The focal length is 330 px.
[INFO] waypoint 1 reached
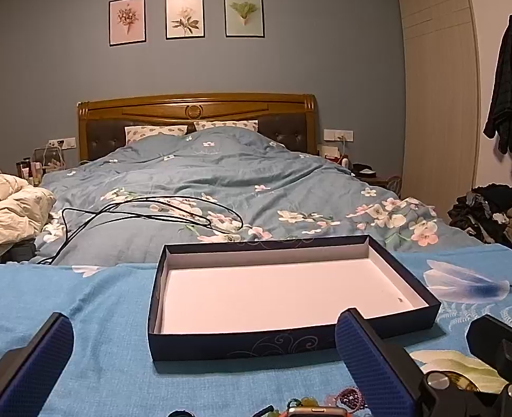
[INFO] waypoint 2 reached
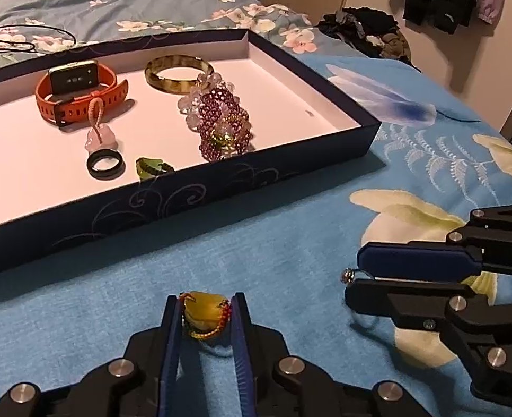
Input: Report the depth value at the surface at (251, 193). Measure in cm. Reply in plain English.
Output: I'd estimate 19.2 cm.
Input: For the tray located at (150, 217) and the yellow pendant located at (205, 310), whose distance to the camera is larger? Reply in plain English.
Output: The tray is more distant.
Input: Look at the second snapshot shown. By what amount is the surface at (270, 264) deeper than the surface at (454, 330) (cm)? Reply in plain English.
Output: About 6.4 cm further away.
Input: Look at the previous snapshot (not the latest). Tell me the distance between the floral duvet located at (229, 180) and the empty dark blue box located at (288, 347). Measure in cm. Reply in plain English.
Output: Close to 106.8 cm.
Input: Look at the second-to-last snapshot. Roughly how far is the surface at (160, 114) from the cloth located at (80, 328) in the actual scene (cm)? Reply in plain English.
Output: My estimate is 220.6 cm.
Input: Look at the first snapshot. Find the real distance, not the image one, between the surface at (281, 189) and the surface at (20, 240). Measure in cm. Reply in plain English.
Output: Approximately 95.5 cm.
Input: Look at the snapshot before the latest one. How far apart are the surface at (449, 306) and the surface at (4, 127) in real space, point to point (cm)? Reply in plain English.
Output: approx 314.9 cm
